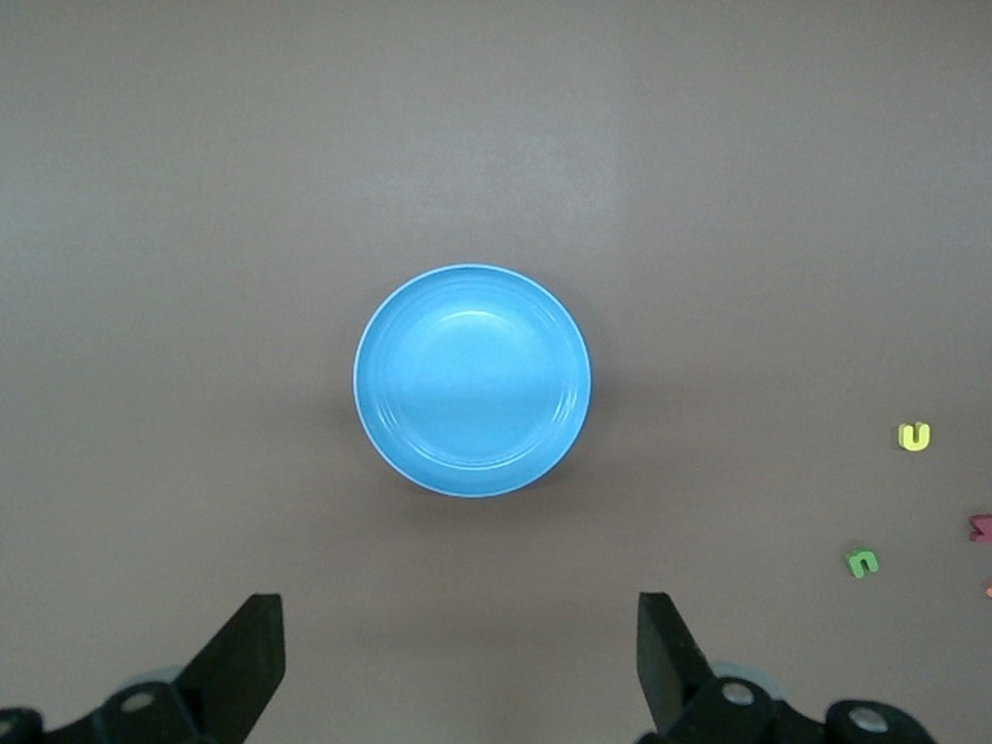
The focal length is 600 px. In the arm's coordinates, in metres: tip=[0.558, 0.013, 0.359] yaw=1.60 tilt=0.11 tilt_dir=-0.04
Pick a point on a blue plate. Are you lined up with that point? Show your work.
Blue plate: pixel (473, 383)
Where the gripper would land: (491, 368)
Offset right in the picture ≈ -0.015 m
Offset up in the picture ≈ -0.013 m
Picture right, in the arm's axes = (cos(yaw), sin(yaw)) = (cos(1.60), sin(1.60)) = (-0.029, 1.000)
Picture up, in the arm's axes = (-sin(yaw), cos(yaw)) = (-1.000, -0.029)
Move = offset right × picture right + offset up × picture up = -0.015 × (-0.029, 1.000) + (-0.013) × (-1.000, -0.029) = (0.013, -0.015) m
Goal = tip + move = (0.558, 0.013) + (0.013, -0.015) = (0.571, -0.002) m
Length of the move = √(0.013² + (-0.015)²) = 0.01985 m
Lined up (within 0.02 m)? 0.01985 < 0.02, so yes
